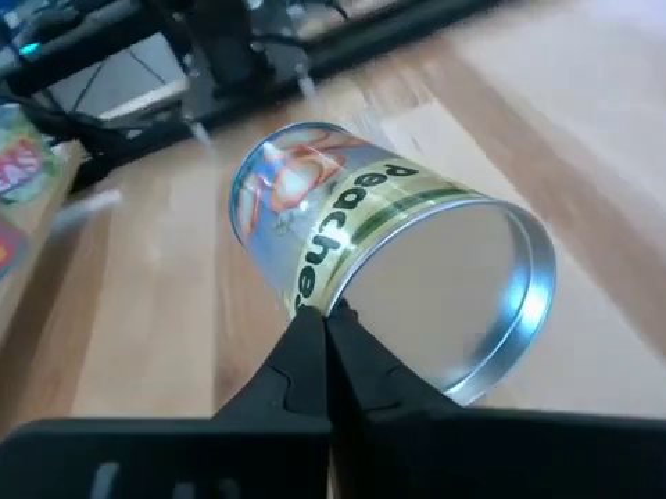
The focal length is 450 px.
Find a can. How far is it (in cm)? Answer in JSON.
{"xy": [361, 229], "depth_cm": 10.8}
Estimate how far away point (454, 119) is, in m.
0.297
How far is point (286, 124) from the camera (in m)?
0.383
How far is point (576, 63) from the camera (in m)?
0.288
